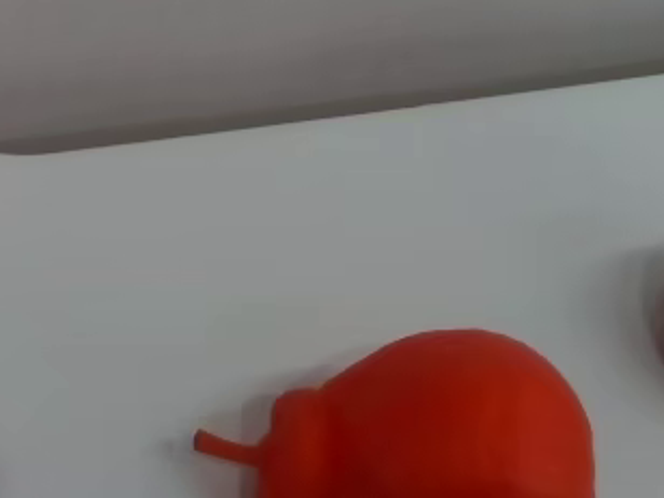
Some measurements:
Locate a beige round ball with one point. not found
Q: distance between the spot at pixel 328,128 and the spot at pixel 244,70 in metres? 0.034
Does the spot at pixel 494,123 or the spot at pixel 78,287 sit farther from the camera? spot at pixel 494,123
